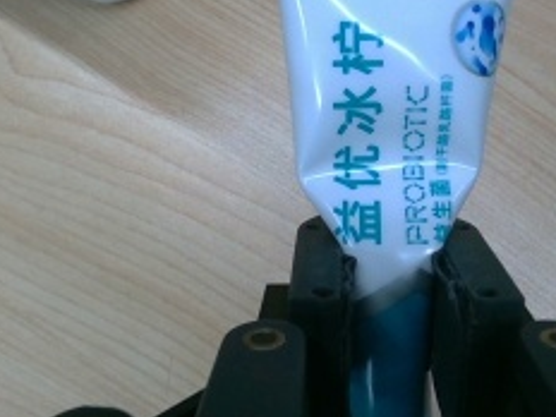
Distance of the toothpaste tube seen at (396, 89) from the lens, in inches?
3.2 inches
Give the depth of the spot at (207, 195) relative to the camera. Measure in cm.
19.3 centimeters
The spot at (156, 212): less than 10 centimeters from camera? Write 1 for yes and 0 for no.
0
